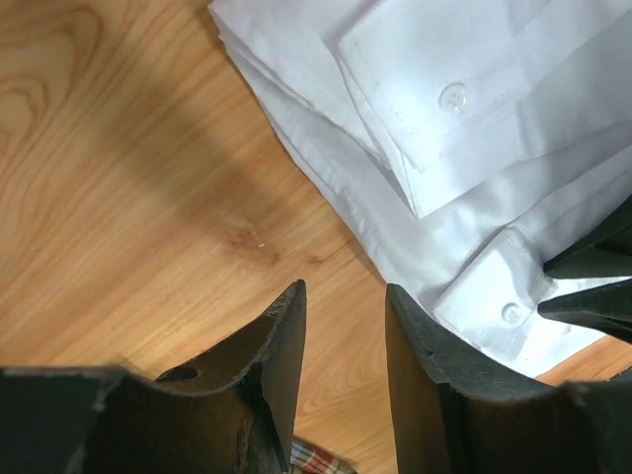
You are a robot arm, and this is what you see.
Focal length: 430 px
lens-to-point at [439, 230] distance (millimetres) ... 185
the point at [203, 126] camera depth (millimetres) ... 165
the point at [13, 282] or the point at [441, 110] farther away ... point at [13, 282]
point-to-point distance the point at [170, 349]–the point at [13, 282] (millimetres) ... 73
the point at [346, 304] range from camera (millimetres) ... 225
